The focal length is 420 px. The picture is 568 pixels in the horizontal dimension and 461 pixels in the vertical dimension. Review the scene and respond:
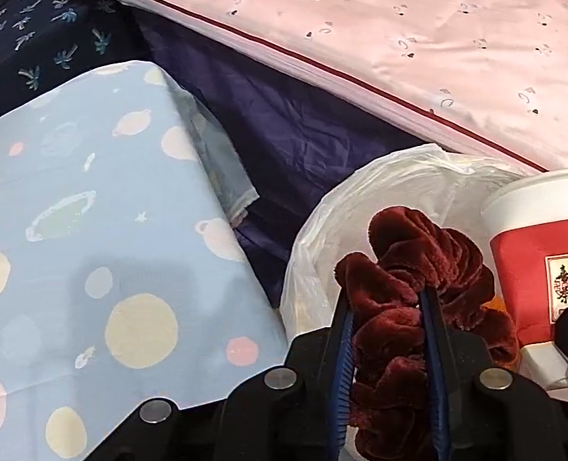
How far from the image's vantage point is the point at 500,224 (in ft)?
0.488

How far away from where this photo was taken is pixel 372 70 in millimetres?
329

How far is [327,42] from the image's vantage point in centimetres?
34.9

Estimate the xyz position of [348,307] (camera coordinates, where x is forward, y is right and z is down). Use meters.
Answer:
(0.107, 0.016, 0.020)

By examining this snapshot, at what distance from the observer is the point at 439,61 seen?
33.6 cm

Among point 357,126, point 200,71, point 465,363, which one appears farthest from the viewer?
point 200,71

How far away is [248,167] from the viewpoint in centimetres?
84.9

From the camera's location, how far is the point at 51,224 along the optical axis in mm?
310

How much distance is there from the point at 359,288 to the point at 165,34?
76.8cm

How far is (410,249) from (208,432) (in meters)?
0.073

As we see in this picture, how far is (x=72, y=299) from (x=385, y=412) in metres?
0.252

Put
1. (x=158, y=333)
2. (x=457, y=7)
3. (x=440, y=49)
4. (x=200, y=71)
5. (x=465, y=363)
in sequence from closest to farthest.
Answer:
1. (x=465, y=363)
2. (x=158, y=333)
3. (x=440, y=49)
4. (x=457, y=7)
5. (x=200, y=71)

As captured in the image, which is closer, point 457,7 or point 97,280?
point 97,280

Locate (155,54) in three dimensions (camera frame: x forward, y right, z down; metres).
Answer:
(0.783, -0.283, -0.349)

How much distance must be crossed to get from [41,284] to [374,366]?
0.277 metres

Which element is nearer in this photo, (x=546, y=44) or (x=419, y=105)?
(x=419, y=105)

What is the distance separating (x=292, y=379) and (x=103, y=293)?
232mm

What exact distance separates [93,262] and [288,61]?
0.248 meters

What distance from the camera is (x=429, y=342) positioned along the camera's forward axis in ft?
0.293

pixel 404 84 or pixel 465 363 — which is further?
pixel 404 84

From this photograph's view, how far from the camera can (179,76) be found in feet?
2.576

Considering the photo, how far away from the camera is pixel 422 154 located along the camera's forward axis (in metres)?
0.288

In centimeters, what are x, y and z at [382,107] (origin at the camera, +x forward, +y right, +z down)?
(33.5, 8.1, -10.4)
